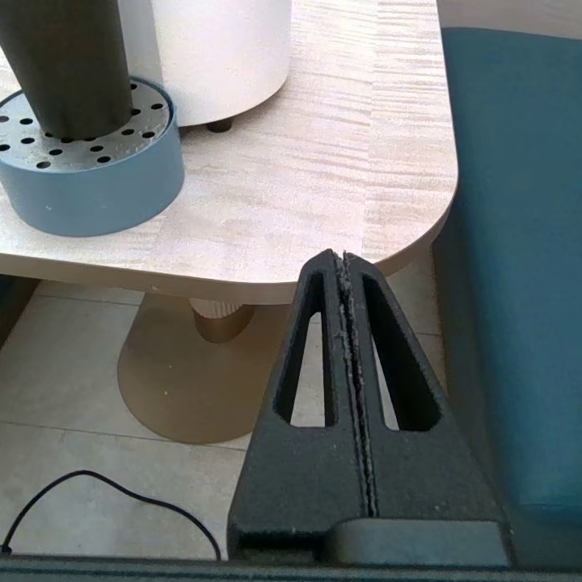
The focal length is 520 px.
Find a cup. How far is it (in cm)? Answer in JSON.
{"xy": [58, 60], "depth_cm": 28.5}
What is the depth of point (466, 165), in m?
0.926
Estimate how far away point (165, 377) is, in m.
1.101
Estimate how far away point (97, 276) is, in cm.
32.3
